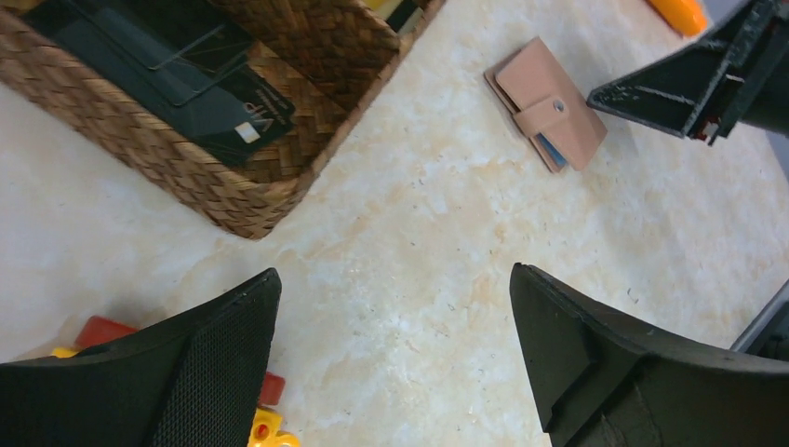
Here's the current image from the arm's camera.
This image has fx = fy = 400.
(1) Identify whether the card holder seen at <563, 128> is left or right of the gripper in the image.
Solution: right
(2) how far do the fingers have to go forward to get to the card holder seen at <563, 128>
In cm, please. Just the number.
Solution: 19.3
(3) Which way, and how far, should the hand shift sideways to be centered on the brown woven three-compartment basket seen at <327, 55>? In cm, please. Just the number. Count left as positive.
Solution: 4.3
(4) The brown woven three-compartment basket seen at <327, 55> — how far ahead of the fingertips along the approach axis? In cm, please. Just the number.
Solution: 14.2
